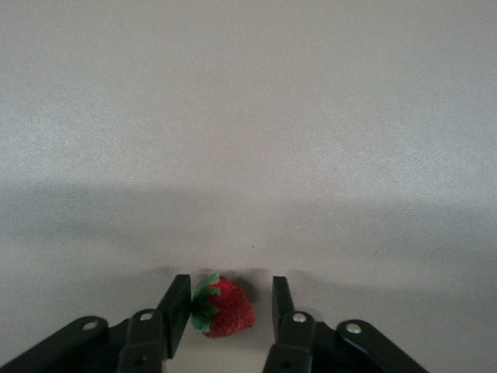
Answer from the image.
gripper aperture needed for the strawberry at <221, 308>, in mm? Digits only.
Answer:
30
